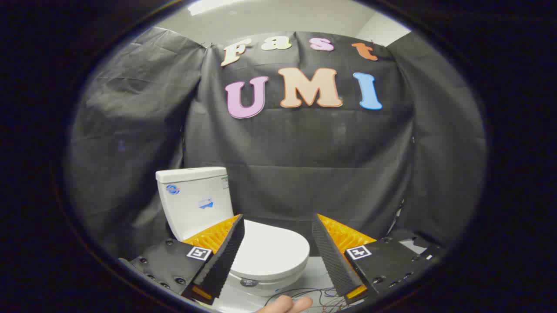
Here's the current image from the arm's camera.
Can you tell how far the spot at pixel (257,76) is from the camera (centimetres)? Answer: 70.0 cm
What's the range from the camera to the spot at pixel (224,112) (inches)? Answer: 31.2 in
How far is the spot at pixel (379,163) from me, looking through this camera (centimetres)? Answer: 71.1 cm
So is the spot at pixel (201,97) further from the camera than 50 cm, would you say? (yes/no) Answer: Yes
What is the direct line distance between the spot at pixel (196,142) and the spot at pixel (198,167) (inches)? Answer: 7.3 in
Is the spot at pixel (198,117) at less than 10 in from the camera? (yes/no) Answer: No
